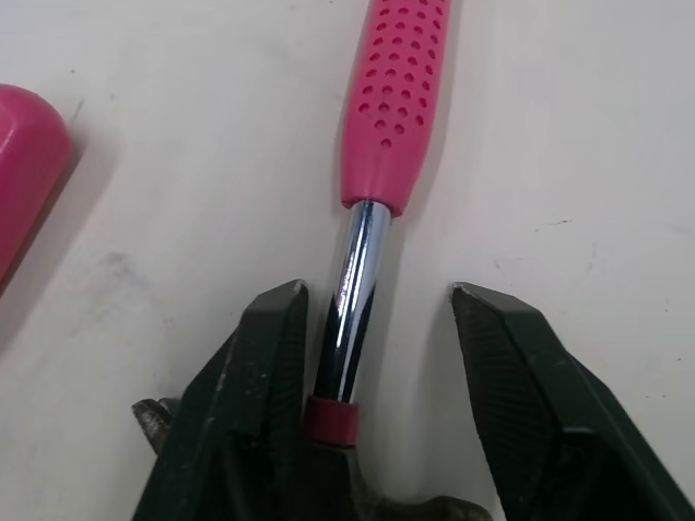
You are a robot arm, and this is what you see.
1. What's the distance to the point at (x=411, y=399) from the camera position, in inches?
It's roughly 4 inches from the lens.
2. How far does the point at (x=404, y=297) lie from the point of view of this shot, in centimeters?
The depth is 10 centimeters.
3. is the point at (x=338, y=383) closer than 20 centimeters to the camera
Yes.
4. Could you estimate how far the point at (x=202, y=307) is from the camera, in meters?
The depth is 0.10 meters.
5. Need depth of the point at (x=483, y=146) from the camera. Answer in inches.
I'd say 4 inches.
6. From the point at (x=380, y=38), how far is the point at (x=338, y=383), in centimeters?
Around 9 centimeters.
